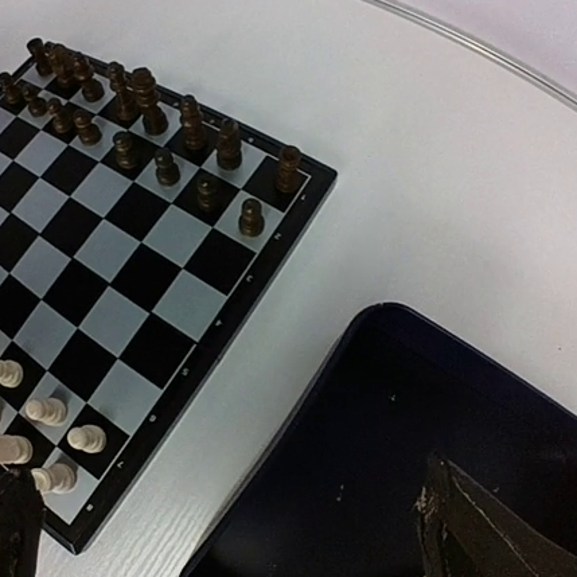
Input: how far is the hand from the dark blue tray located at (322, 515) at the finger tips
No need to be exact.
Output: 7 inches
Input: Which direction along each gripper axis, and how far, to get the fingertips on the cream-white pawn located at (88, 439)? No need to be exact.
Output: Left 3 inches, down 4 inches and forward 4 inches
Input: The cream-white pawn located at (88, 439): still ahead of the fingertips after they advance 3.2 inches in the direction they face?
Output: Yes
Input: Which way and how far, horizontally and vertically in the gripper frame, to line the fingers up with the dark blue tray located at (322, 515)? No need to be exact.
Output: Right 2 inches and down 5 inches
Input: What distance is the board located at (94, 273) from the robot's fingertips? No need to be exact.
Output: 8 inches
